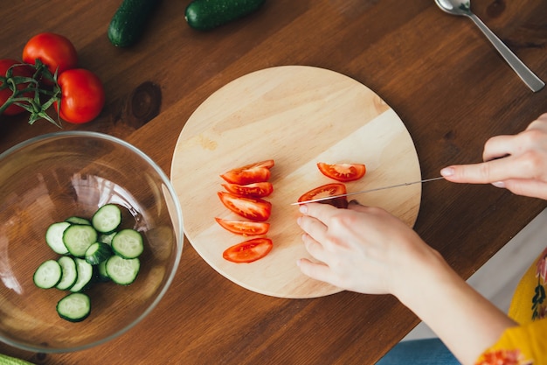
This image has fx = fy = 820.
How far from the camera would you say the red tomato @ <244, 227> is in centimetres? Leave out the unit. 95.6
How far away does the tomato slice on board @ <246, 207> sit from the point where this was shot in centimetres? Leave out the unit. 96.2
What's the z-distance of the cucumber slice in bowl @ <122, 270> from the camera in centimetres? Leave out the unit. 90.6
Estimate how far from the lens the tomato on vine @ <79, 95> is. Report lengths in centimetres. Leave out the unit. 98.1
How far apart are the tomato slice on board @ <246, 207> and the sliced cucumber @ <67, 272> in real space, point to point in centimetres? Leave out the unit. 21.6
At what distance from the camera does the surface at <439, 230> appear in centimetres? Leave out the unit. 100.4
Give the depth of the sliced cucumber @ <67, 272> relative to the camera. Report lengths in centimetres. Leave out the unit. 91.1
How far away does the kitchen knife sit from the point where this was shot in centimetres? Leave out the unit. 99.0
